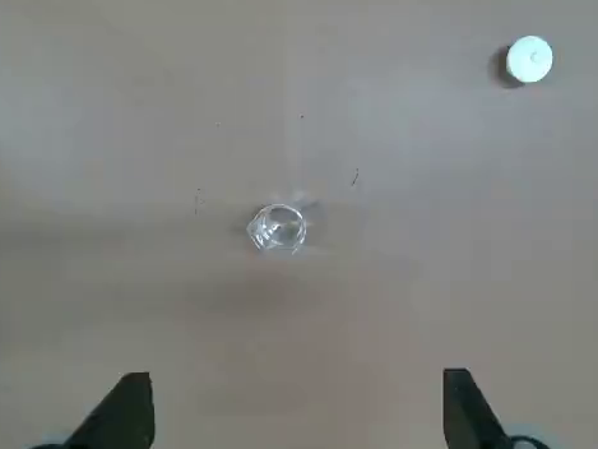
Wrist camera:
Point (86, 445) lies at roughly 11.4 cm from the camera.
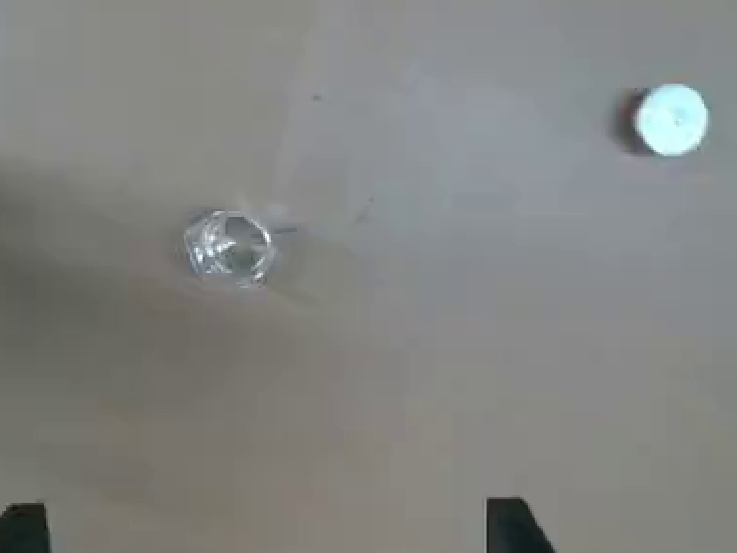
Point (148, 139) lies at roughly 59.4 cm from the camera.
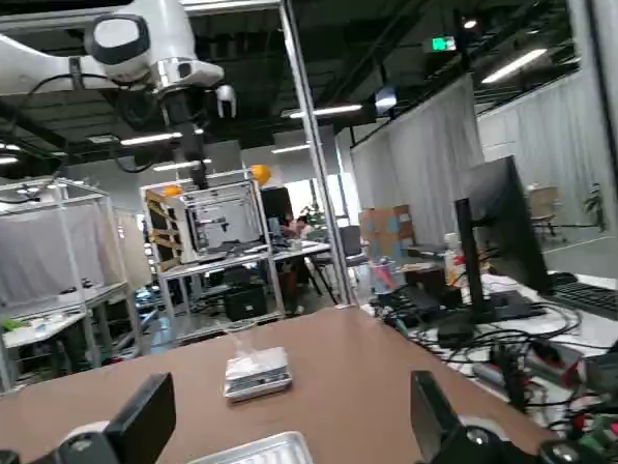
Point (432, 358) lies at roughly 86.5 cm from the camera.
